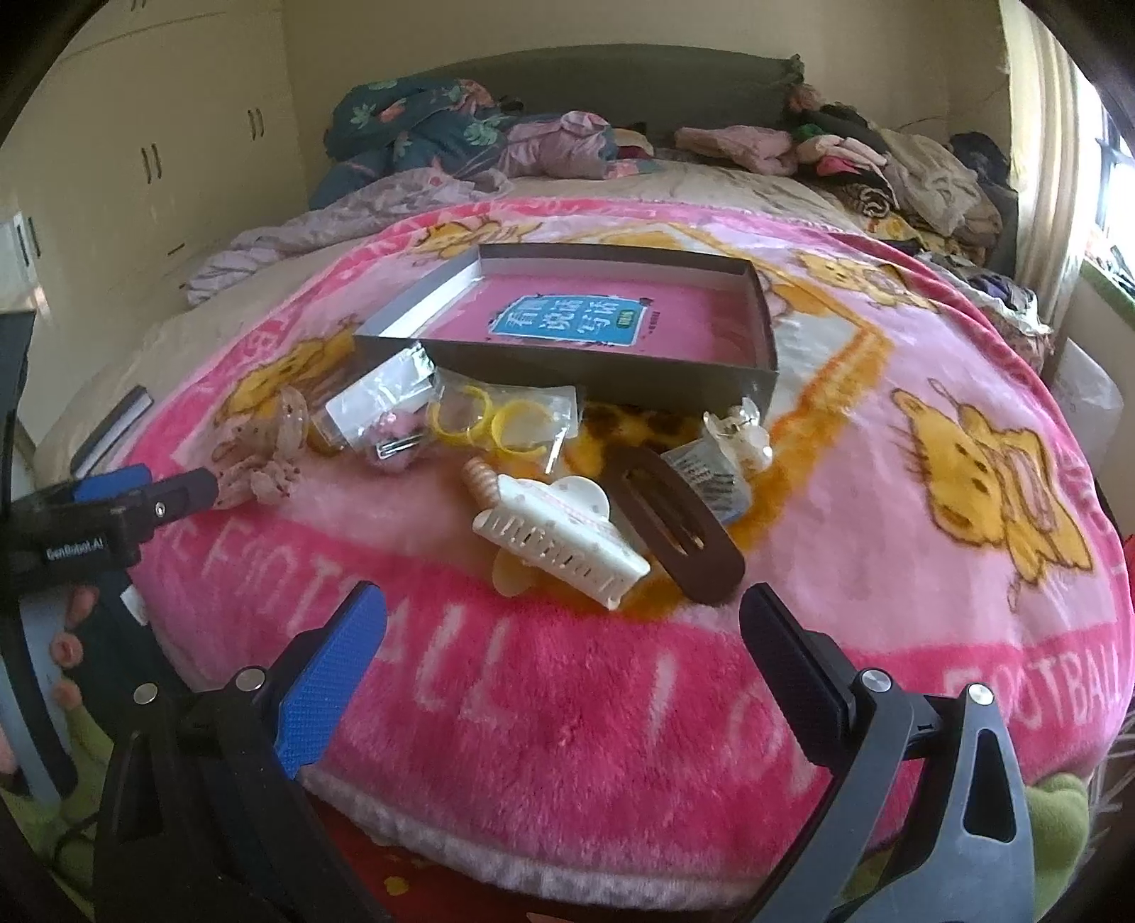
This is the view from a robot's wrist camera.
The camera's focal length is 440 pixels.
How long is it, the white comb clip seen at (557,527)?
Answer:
2.8 inches
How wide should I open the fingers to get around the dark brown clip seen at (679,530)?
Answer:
1.3 inches
